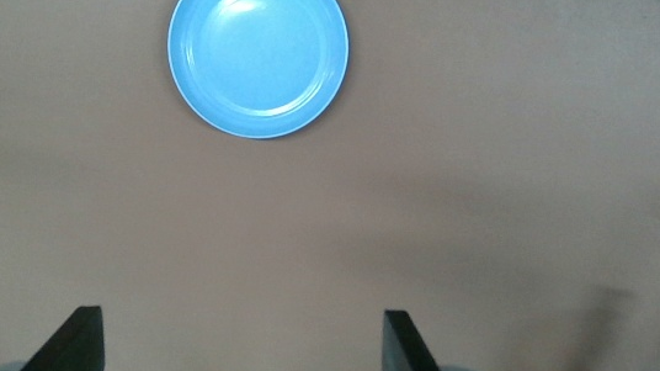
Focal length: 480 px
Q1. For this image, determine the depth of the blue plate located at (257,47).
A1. approximately 540 mm

